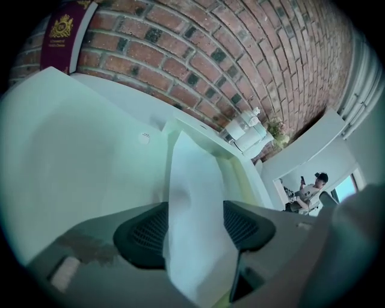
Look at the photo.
What's the depth to the spot at x=137, y=97, in cm? Approximately 20.7 cm.
The spot at x=179, y=112 — depth, in cm? Approximately 30.5 cm.
Say the depth of the spot at x=209, y=100. I need it in cm. Approximately 32.2 cm.
